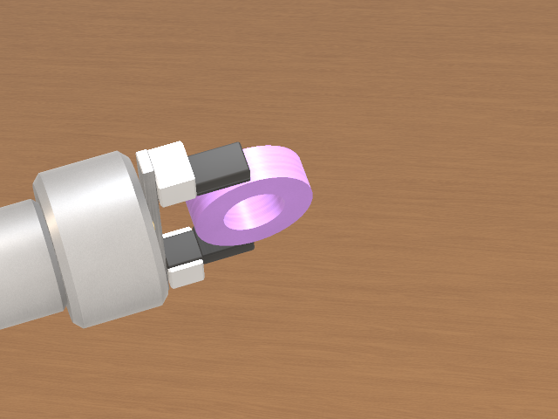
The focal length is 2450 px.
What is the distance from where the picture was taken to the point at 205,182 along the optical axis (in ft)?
3.874

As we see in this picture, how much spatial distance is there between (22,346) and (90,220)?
1970mm

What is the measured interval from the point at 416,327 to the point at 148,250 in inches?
73.56

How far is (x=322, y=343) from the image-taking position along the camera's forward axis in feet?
9.926

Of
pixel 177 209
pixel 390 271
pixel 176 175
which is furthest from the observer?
pixel 177 209

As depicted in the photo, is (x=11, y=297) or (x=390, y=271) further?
(x=390, y=271)

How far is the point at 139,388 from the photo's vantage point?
299.1cm

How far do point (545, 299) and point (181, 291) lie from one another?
1.581 feet

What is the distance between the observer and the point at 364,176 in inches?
134.33

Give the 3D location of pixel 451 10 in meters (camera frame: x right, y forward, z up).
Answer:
(0.273, 3.885, 0.315)

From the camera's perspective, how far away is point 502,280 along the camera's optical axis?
3102 millimetres

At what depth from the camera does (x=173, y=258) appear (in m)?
1.244

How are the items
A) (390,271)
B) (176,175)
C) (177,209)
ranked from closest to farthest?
(176,175)
(390,271)
(177,209)

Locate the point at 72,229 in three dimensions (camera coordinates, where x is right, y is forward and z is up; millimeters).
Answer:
(-99, 1173, -9)

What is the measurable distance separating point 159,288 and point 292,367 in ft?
5.908

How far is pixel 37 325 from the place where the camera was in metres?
3.166

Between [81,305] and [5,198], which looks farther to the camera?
[5,198]

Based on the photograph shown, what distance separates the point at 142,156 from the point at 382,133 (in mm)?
2374

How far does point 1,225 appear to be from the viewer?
3.892 ft

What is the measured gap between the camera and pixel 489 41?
12.335 ft

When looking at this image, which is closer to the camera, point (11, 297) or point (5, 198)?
point (11, 297)

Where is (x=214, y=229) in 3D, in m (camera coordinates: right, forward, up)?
(-0.032, 1.221, -0.010)

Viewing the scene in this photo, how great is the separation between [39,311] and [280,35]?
107.10 inches
